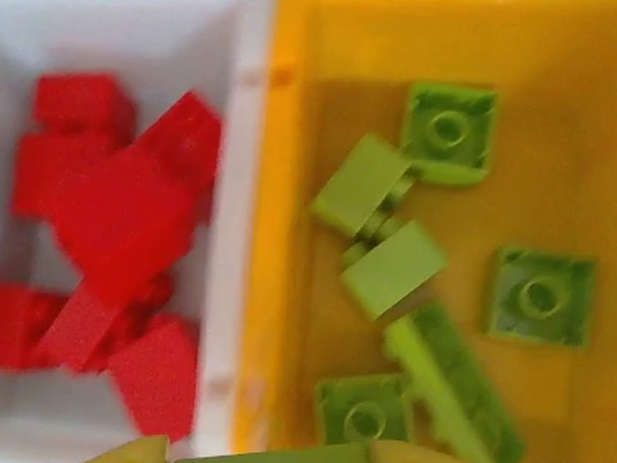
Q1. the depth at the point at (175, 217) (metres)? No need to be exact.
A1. 0.19 metres

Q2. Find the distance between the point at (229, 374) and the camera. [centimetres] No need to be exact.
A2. 15 centimetres

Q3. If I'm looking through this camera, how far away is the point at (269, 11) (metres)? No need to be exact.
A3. 0.17 metres

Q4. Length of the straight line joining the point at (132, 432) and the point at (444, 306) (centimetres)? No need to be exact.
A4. 13 centimetres

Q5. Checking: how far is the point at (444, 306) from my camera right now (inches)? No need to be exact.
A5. 9 inches

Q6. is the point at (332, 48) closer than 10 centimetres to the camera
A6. no

